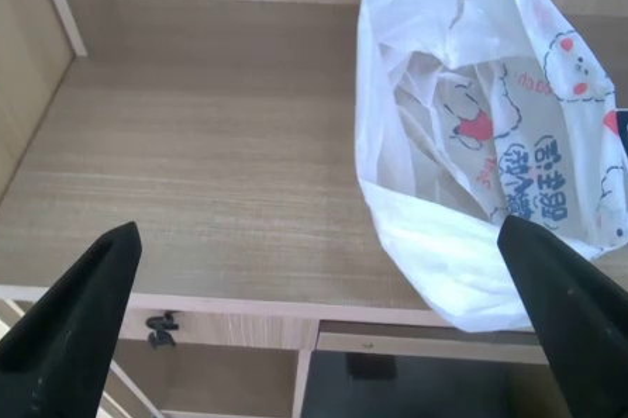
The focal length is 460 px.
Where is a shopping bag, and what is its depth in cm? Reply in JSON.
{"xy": [472, 148], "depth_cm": 49.9}
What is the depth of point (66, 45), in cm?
56.4
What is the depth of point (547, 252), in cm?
10.8
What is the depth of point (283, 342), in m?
0.515
